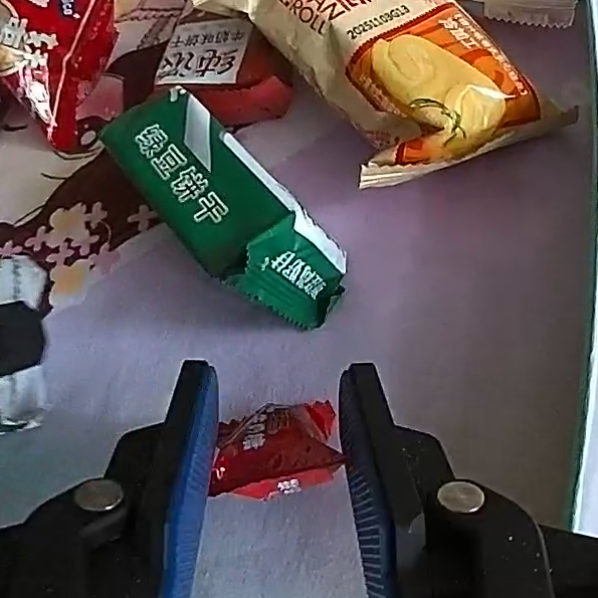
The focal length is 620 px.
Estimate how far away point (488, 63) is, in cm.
15.5
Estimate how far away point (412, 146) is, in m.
0.150
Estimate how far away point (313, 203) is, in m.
0.183
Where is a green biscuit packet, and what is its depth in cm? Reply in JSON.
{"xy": [201, 181], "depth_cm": 14.8}
